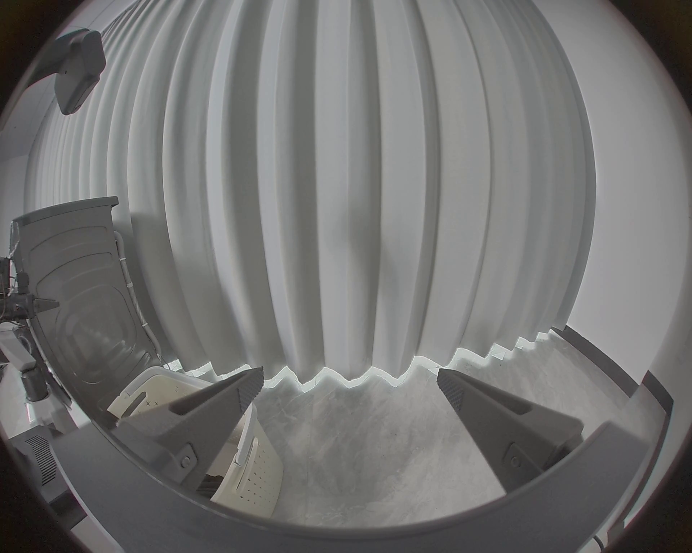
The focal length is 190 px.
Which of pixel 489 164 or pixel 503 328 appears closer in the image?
pixel 489 164

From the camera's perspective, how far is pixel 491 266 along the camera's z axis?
653 millimetres

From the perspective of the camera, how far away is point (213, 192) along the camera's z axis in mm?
506

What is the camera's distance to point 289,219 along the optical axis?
20.42 inches

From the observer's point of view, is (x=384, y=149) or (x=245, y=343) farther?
(x=245, y=343)

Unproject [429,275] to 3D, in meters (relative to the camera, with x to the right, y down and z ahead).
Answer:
(0.290, -0.003, 0.630)

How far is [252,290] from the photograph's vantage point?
601 millimetres

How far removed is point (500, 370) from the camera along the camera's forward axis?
2.302 ft

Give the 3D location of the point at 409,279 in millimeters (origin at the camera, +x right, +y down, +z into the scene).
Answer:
(204, 11, 596)

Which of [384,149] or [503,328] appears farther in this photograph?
[503,328]

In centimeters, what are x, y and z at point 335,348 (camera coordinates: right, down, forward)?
(-4.3, 28.4, 71.1)

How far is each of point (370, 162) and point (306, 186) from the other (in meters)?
0.206

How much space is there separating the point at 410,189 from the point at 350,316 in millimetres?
446

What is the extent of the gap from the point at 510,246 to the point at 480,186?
288 millimetres

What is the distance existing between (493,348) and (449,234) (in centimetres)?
71.3

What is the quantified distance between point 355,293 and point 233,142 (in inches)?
24.07

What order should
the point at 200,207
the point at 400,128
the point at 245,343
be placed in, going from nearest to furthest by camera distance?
the point at 400,128 → the point at 200,207 → the point at 245,343

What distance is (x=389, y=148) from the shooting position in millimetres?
502

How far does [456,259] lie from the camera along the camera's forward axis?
0.619 metres

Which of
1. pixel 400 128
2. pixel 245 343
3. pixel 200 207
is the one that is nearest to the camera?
pixel 400 128

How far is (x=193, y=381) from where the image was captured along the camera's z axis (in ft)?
1.109

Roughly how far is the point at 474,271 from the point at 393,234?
329mm

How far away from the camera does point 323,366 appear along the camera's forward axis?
78.5 centimetres
